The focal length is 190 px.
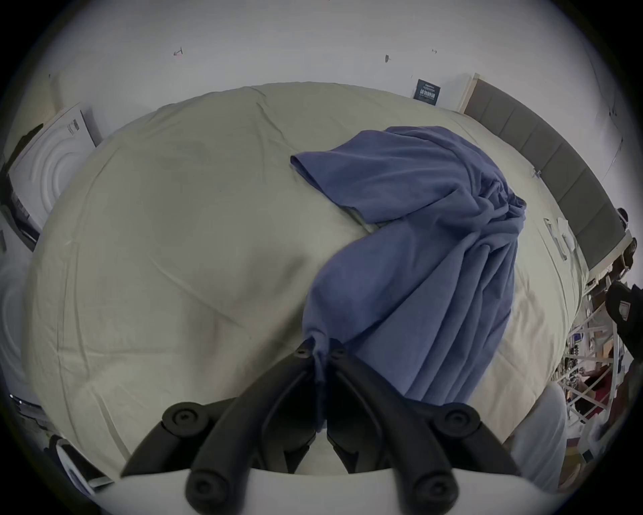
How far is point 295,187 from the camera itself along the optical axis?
0.175 meters

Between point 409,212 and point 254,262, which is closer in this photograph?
point 254,262

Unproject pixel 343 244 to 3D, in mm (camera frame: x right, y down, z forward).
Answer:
(17, -11, 147)

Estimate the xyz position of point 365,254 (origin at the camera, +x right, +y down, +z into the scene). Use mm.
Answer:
(31, -3, 135)

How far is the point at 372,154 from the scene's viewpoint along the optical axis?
195 millimetres

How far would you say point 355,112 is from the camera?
1.066 ft

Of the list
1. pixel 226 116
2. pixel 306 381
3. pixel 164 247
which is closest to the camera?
pixel 306 381

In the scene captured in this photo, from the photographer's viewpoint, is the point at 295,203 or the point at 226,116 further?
the point at 226,116

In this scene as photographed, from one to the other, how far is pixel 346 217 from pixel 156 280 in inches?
6.65

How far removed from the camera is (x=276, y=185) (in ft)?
0.572

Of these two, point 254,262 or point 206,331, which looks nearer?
point 206,331

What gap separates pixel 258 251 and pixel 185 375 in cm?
10.3

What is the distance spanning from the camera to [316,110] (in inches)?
12.05

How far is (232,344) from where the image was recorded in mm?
102

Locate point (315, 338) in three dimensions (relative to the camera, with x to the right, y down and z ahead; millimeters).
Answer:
(-3, 44, 100)

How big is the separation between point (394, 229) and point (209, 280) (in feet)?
0.499

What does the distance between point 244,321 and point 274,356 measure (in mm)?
29

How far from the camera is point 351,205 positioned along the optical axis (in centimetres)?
16.5

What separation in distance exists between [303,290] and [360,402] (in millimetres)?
80

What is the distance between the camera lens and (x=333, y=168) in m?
0.178

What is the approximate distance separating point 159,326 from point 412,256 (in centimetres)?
20.3

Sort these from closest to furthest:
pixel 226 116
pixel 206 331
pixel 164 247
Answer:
1. pixel 206 331
2. pixel 164 247
3. pixel 226 116

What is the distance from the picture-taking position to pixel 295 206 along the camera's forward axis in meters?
0.163
